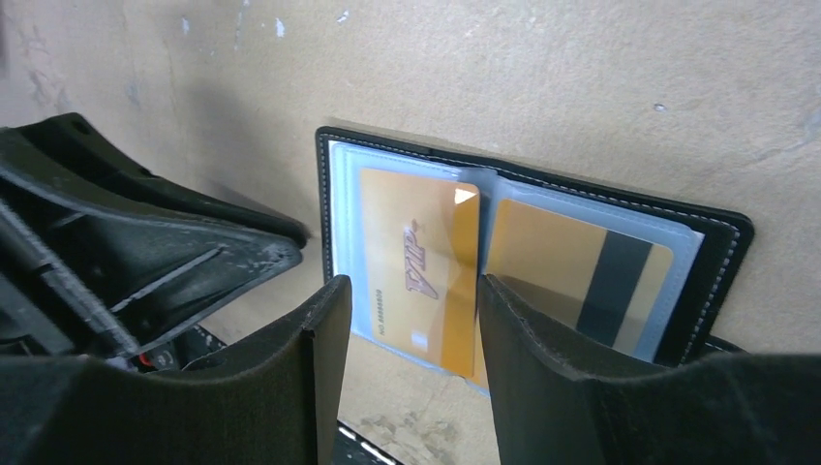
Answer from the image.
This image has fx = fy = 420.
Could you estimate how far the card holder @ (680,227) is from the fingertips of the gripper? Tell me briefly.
Estimated at 3.3 inches.
